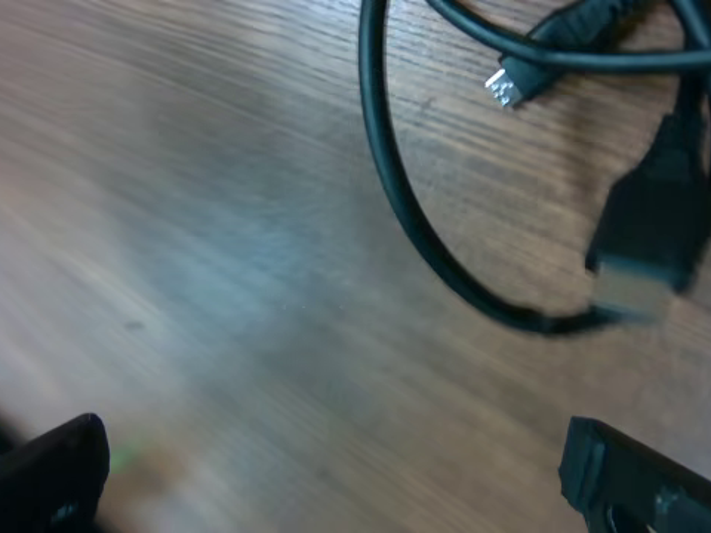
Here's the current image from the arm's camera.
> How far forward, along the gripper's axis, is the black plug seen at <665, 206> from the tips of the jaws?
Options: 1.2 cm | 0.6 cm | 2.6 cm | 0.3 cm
2.6 cm
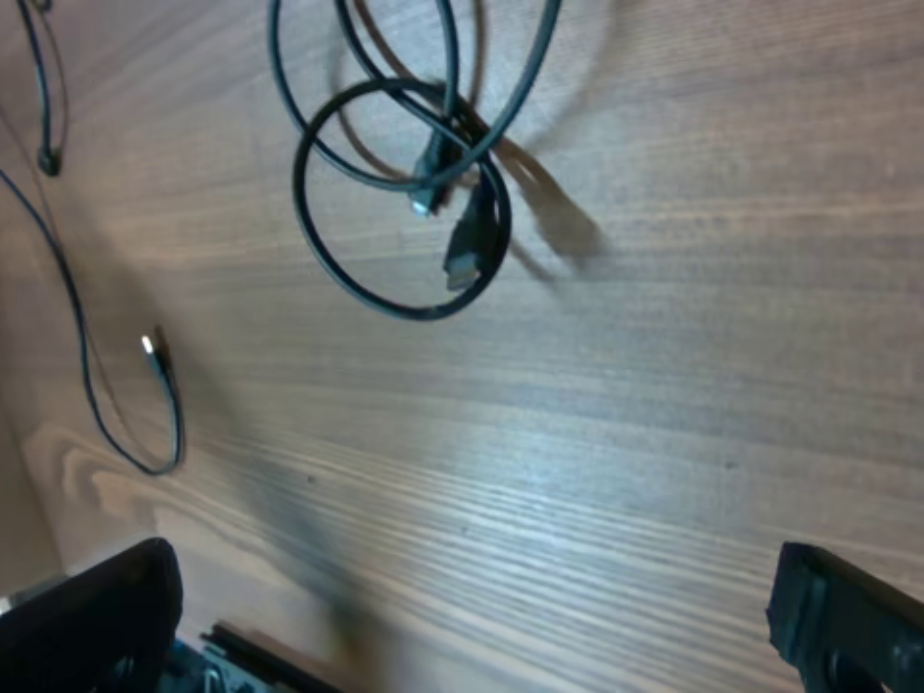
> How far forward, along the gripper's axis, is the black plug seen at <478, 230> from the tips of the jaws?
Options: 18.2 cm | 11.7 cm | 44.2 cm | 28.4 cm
18.2 cm
